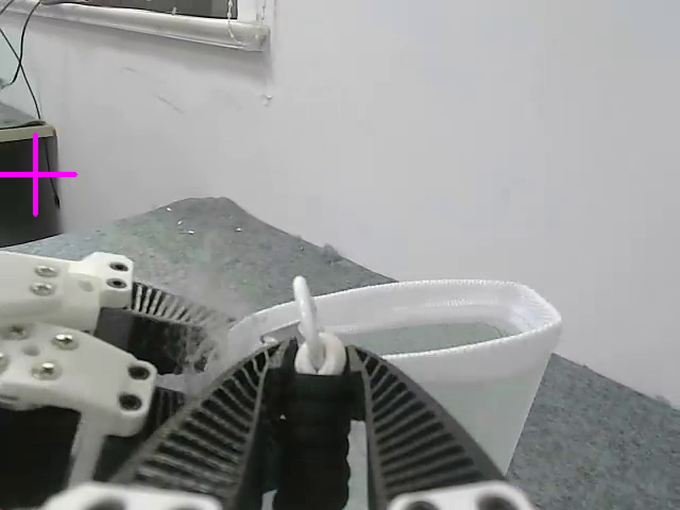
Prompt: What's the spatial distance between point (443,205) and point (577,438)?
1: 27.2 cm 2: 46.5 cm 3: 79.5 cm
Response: 1

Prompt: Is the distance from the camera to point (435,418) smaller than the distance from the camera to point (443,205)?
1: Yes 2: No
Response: 1

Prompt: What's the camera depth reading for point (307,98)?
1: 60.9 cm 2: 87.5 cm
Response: 1

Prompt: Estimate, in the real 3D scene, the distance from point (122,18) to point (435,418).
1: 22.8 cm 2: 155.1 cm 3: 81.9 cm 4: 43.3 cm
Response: 3

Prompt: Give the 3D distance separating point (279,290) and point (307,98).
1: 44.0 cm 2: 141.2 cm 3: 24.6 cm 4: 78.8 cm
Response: 3

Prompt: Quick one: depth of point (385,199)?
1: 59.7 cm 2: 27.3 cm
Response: 1

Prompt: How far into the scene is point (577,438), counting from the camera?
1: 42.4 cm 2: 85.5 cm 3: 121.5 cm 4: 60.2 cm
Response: 1

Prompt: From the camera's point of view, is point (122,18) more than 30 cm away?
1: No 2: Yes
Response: 2

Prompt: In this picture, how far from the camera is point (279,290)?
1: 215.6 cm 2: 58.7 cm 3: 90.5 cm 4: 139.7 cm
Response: 2

